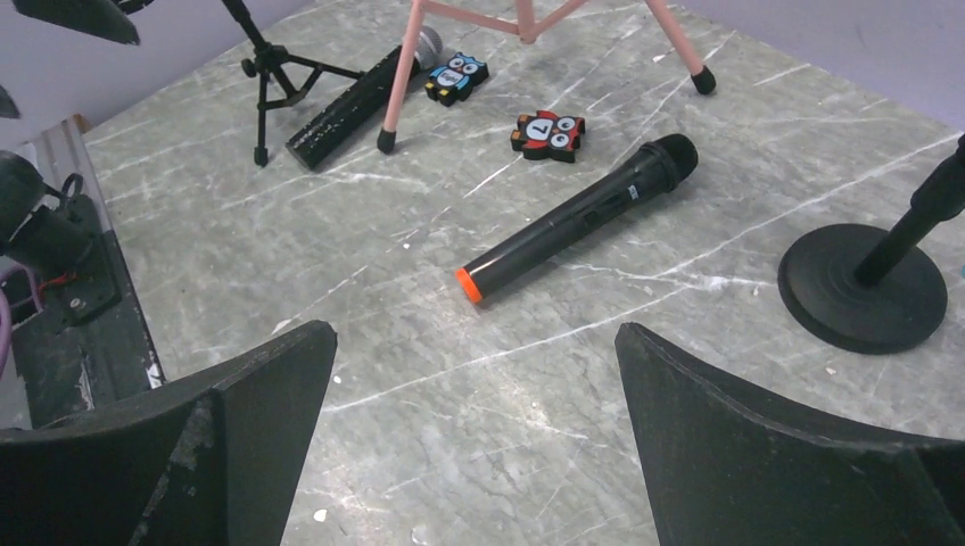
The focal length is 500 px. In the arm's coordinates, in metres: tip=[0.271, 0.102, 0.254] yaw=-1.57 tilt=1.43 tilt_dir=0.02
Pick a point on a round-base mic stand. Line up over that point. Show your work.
Round-base mic stand: at (863, 289)
Where the gripper would land: (547, 475)
Gap right in the image ≈ 0.247 m
Gap up in the image ≈ 0.120 m
Image right, in the arm's axes = (cos(yaw), sin(yaw)) = (cos(-1.57), sin(-1.57)) = (0.001, -1.000)
Image up, in the arm's axes = (-sin(yaw), cos(yaw)) = (1.000, 0.001)
Move = gap right × image right + gap up × image up = 0.247 × (0.001, -1.000) + 0.120 × (1.000, 0.001) = (0.120, -0.247) m
Target = tip + move = (0.271, 0.102) + (0.120, -0.247) = (0.391, -0.145) m
Distance to move = √(0.120² + (-0.247)²) = 0.275 m
Already lined up (within 0.02 m)? 0.275 ≥ 0.02, so no
